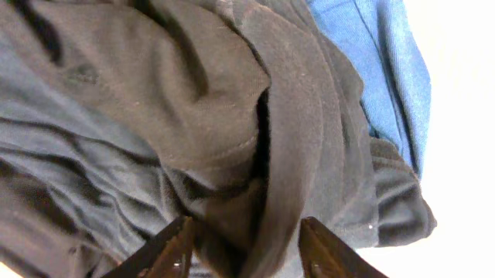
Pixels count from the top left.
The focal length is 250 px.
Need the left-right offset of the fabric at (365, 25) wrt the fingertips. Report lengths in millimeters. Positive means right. 79
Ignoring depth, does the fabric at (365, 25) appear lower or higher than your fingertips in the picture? Higher.
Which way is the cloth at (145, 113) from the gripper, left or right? left
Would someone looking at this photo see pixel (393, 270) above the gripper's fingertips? No.
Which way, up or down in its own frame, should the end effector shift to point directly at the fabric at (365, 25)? up
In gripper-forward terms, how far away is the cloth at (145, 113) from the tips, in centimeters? 2.8
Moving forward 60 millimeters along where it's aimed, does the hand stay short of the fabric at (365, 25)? Yes.
